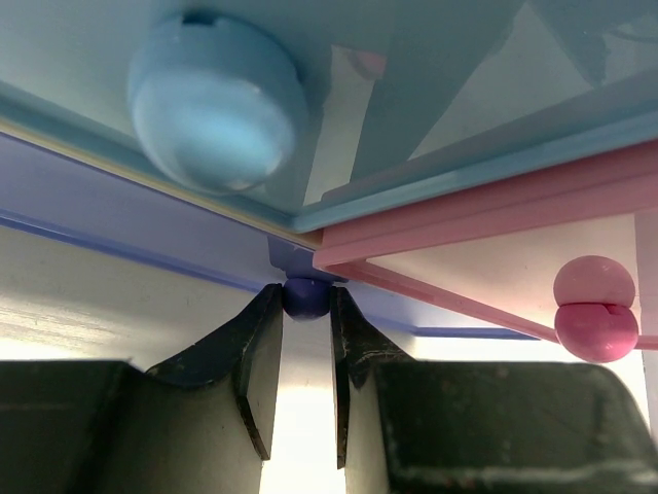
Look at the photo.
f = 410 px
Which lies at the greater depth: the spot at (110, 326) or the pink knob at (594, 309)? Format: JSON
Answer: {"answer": "spot at (110, 326)"}
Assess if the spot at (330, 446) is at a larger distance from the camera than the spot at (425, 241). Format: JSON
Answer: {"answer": true}
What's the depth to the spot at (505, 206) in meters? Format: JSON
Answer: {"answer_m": 0.069}
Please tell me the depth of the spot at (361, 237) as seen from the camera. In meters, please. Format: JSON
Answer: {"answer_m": 0.096}
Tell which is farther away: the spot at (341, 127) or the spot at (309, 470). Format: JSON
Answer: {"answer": "spot at (309, 470)"}
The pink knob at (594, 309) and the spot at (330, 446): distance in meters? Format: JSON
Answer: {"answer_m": 0.132}
